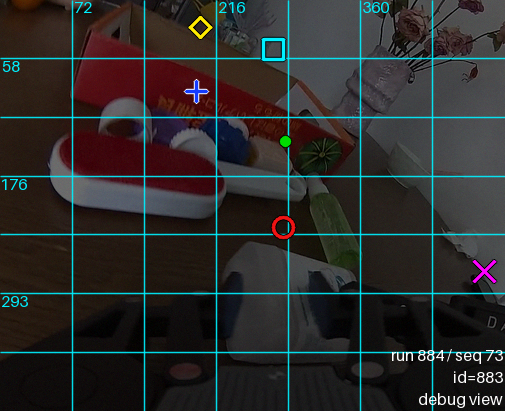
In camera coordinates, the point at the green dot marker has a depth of 34 centimeters.
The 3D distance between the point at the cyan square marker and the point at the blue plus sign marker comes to 175 centimeters.
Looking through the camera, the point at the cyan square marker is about 179 centimeters away.
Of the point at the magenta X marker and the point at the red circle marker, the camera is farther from the point at the magenta X marker.
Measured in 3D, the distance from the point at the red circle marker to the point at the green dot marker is 11 centimeters.
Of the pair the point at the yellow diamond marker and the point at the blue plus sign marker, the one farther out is the point at the yellow diamond marker.
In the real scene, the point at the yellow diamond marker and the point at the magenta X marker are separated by 278 centimeters, point to point.
